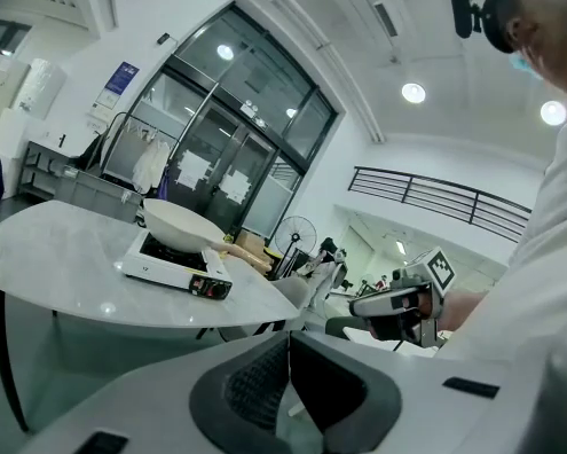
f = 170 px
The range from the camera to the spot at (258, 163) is 3.5m.
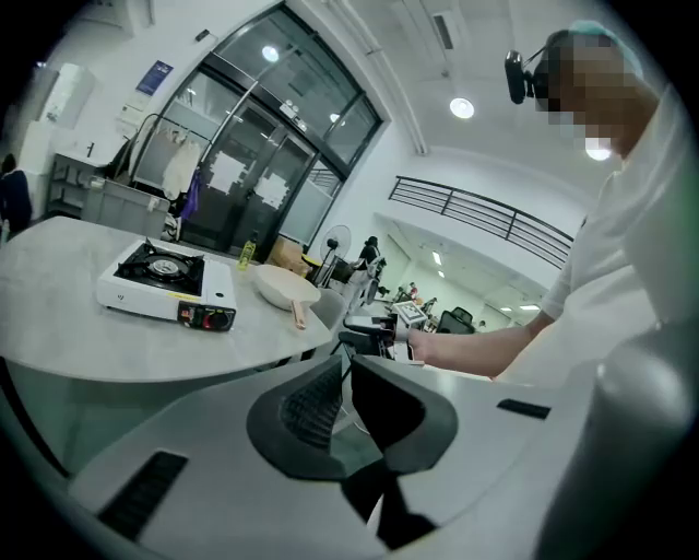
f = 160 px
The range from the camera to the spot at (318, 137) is 2.6m.
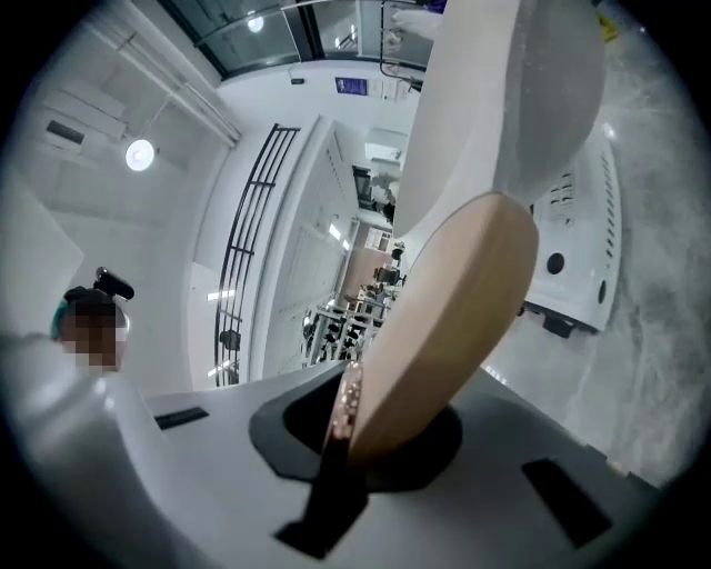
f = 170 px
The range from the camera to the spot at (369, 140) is 2.4m.
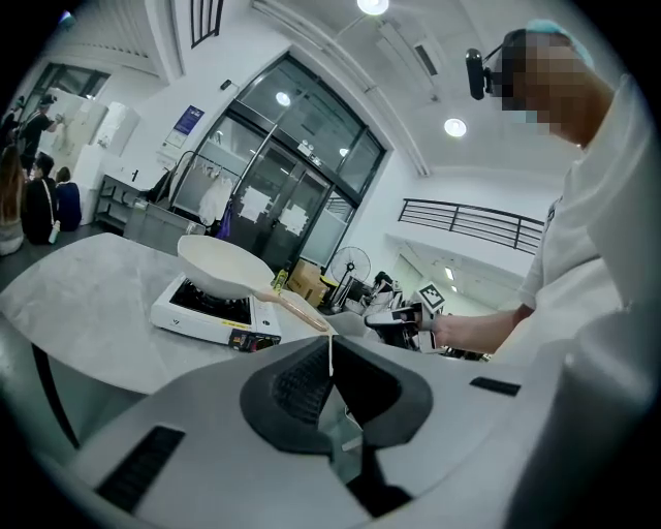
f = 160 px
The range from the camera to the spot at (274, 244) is 3.1m.
